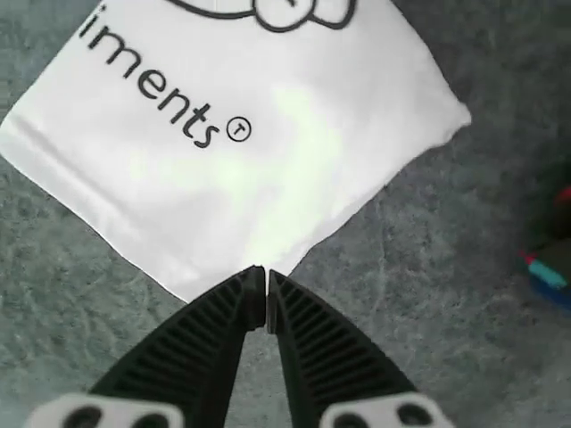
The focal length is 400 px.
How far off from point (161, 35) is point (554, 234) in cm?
22.6

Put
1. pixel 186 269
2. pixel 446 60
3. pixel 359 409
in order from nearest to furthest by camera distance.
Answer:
pixel 359 409
pixel 446 60
pixel 186 269

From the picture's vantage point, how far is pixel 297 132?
21.0 cm

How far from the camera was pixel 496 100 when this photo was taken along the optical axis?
0.637ft

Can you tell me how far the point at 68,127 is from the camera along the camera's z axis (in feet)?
0.72

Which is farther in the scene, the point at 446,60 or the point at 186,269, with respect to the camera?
the point at 186,269

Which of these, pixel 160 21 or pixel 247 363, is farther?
pixel 247 363

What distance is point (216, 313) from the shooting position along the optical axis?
4.17 inches

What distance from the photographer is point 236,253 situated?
239 millimetres

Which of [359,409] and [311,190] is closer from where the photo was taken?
[359,409]

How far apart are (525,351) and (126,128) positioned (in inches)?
10.38

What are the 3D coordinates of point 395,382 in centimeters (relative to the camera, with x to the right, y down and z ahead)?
(2.3, 3.5, 8.2)

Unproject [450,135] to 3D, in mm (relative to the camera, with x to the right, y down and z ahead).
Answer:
(84, -38, 202)

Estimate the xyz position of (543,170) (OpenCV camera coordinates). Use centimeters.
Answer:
(13.1, -2.0, 20.3)

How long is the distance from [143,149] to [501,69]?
7.23 inches

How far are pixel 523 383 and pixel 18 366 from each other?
1.103 ft

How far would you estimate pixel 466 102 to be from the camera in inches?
7.72

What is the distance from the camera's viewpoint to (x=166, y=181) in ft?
0.74

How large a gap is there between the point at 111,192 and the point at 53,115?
0.05 m

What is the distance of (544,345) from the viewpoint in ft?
0.79

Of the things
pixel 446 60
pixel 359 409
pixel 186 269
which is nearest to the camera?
pixel 359 409

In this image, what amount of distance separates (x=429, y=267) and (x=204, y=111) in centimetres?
15.1

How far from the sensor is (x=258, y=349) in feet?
0.87
